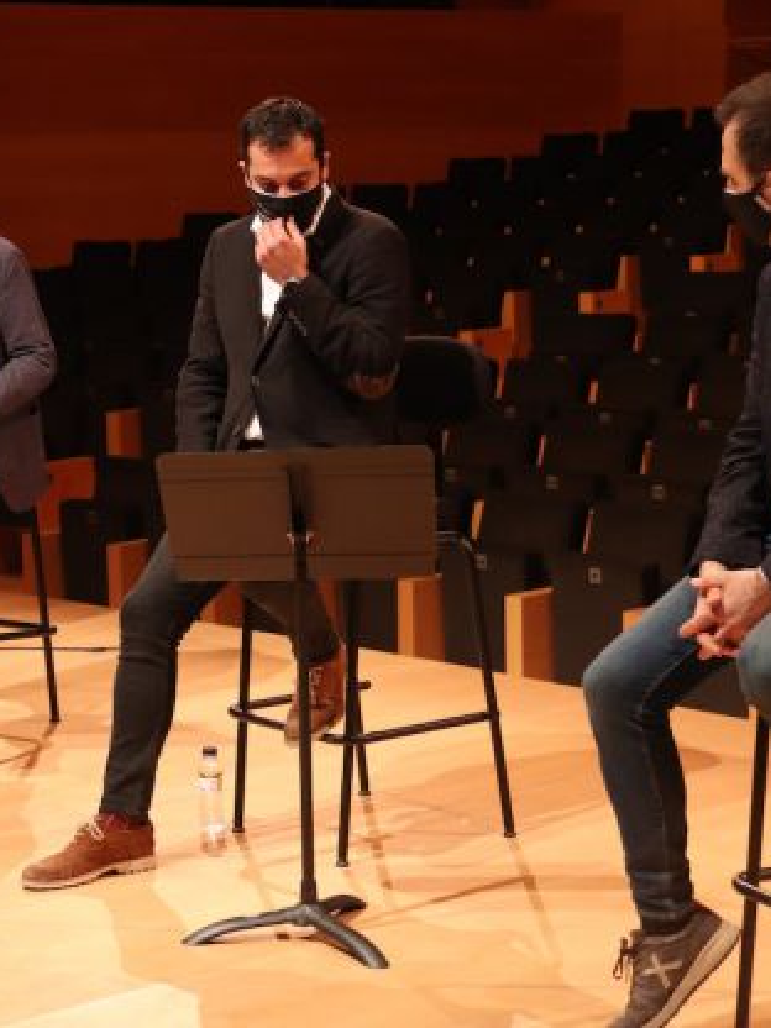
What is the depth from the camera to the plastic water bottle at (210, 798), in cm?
382.4
